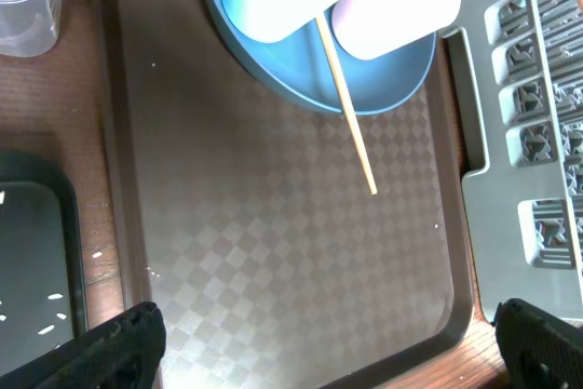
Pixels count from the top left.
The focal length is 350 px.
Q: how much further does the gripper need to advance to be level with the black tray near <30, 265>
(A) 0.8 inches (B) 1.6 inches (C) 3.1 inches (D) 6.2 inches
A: C
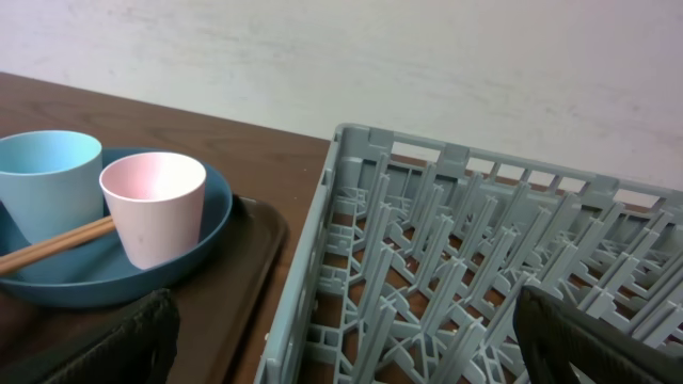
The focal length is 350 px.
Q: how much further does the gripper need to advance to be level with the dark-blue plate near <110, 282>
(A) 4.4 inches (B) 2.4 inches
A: A
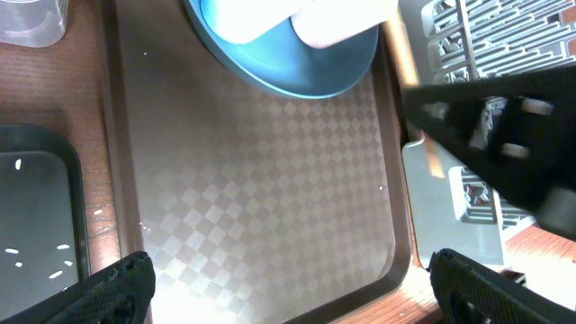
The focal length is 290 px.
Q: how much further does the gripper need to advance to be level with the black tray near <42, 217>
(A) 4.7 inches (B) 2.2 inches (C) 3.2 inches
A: C
